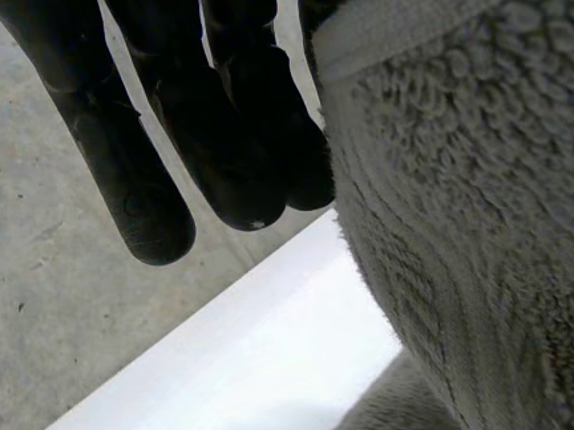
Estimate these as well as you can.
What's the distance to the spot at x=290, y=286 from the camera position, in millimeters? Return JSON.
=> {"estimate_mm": 448}
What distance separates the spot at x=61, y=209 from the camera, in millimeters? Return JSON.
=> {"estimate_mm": 493}
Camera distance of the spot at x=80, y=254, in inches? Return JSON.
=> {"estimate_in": 19.5}
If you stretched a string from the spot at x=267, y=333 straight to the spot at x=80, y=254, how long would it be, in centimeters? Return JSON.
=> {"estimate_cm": 22.1}
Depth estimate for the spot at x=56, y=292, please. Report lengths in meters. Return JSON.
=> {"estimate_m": 0.478}
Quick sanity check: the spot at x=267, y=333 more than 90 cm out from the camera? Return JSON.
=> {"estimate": false}
